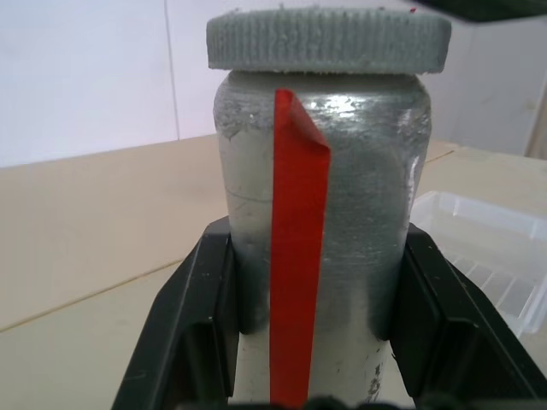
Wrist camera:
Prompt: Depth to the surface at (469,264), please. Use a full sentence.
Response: Relative to the camera, the surface at (469,264) sits at a depth of 10 in.

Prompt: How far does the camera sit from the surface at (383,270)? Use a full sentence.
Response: The camera sees the surface at (383,270) at a depth of 3 in.

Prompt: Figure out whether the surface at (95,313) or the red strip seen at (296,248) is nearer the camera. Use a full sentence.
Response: Out of the red strip seen at (296,248) and the surface at (95,313), closest to the camera is the red strip seen at (296,248).

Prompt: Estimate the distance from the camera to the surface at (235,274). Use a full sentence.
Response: The surface at (235,274) is at a depth of 3 in.

